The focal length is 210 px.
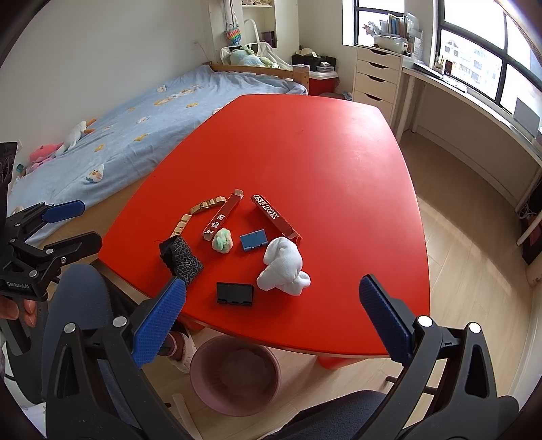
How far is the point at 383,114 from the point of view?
1.148m

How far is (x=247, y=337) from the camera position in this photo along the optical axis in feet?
0.635

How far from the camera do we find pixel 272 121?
1.651 feet

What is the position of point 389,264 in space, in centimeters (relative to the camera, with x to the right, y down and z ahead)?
(15.0, 5.8, 23.2)

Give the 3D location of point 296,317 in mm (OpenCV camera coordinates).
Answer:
(27, 104, 203)

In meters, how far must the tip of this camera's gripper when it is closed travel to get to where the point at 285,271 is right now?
0.071

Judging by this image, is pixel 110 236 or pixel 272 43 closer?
pixel 110 236

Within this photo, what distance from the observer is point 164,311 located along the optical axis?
0.082 m

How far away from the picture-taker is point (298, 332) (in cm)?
19.2

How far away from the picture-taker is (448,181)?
3.347 feet

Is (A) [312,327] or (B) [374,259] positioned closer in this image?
(A) [312,327]

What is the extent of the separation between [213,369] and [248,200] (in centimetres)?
49.1

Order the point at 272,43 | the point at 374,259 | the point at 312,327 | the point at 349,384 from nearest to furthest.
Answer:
the point at 312,327 < the point at 374,259 < the point at 349,384 < the point at 272,43

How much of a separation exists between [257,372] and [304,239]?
0.492 m

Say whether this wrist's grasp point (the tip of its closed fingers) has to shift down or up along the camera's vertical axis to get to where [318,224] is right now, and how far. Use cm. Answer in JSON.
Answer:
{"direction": "up", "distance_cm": 3.0}

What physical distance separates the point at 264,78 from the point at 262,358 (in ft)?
4.109

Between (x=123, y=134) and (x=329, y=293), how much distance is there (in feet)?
3.539

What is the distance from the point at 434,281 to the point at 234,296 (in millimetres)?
853

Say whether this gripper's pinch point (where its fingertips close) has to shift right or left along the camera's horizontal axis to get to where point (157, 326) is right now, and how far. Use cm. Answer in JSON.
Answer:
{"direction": "left", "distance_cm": 5.2}

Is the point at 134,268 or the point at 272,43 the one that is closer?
the point at 134,268

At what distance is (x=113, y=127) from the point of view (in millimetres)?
900

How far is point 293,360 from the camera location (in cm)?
53.9

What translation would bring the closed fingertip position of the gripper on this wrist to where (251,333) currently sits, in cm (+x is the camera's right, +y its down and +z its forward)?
(-2.2, 8.3, 6.5)

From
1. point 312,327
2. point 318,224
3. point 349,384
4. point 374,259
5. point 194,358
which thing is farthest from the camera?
point 349,384

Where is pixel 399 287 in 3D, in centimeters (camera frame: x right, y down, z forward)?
(15.7, 8.3, 21.0)

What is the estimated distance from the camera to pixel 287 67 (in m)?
1.433

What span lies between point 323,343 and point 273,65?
1.685 meters
